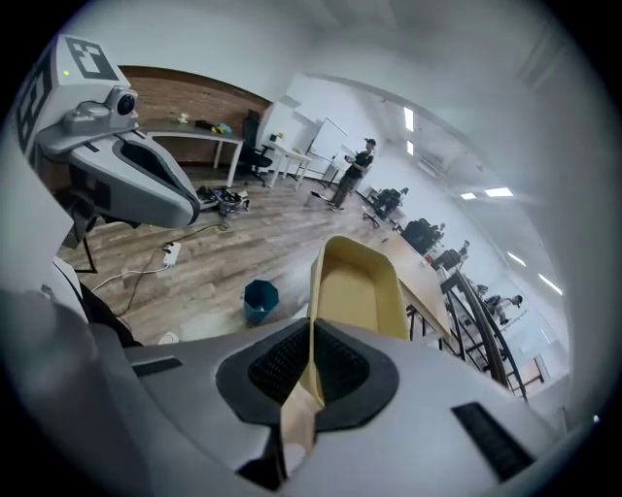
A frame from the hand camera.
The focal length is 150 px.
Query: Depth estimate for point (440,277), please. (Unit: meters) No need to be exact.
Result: 2.1
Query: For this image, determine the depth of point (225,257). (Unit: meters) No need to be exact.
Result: 1.2
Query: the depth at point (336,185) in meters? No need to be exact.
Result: 5.8
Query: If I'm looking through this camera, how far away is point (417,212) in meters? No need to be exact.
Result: 5.3
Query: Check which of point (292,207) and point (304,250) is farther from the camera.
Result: point (292,207)
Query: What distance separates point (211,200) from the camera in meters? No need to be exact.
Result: 1.4
